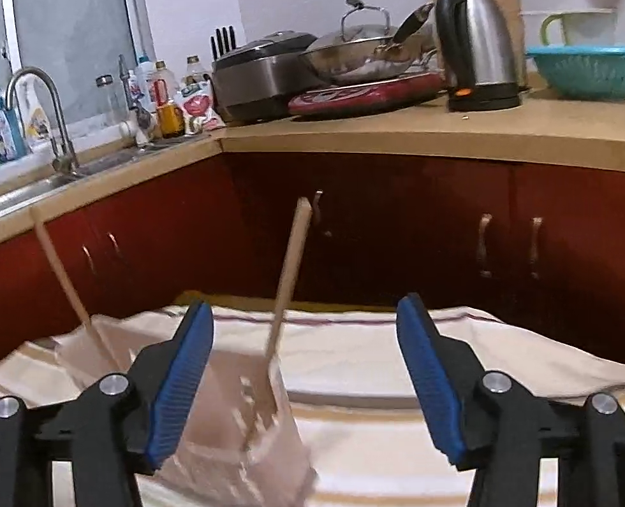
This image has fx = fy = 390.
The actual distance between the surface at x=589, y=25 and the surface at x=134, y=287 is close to 1164 mm.
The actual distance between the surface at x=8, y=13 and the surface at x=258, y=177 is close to 1211 mm.
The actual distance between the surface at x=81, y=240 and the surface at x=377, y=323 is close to 653 mm.
